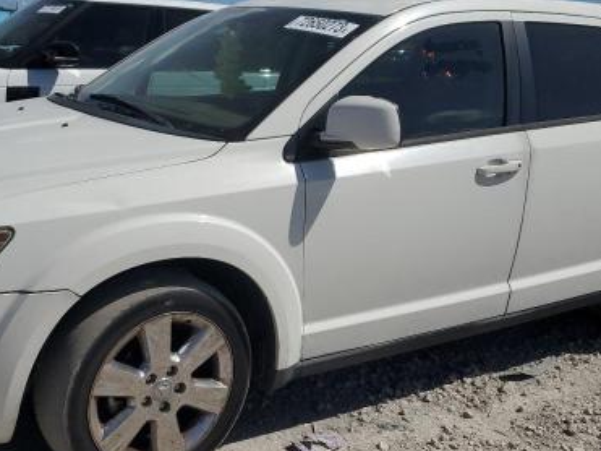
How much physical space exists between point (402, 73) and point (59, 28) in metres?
4.11

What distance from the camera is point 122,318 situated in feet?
9.42

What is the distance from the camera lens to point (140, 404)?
3018 millimetres

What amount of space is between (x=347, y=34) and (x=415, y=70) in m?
0.33

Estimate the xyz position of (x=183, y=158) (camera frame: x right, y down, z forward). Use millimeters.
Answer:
(-410, -236, 3097)

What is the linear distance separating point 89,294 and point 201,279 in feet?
1.47

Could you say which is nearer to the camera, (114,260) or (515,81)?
(114,260)

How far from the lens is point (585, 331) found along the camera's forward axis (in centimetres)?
511

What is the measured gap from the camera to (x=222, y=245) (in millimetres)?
3048

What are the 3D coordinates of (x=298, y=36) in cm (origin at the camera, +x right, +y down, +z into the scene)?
(-1, -79, 371)

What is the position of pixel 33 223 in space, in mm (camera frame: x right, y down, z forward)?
(-827, -8, 2718)

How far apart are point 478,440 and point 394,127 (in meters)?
1.43

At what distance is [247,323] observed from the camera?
3321 millimetres

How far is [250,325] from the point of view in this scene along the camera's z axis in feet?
10.9

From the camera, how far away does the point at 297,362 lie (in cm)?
340

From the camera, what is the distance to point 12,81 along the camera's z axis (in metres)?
6.57

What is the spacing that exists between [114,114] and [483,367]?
2.25 metres

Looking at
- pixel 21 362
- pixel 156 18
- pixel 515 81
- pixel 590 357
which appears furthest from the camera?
pixel 156 18

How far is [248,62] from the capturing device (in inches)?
148

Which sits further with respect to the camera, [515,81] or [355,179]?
[515,81]

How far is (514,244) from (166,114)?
64.2 inches

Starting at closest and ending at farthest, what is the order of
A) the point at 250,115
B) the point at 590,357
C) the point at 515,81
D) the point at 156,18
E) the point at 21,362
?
the point at 21,362 → the point at 250,115 → the point at 515,81 → the point at 590,357 → the point at 156,18

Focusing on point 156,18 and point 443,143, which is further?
point 156,18
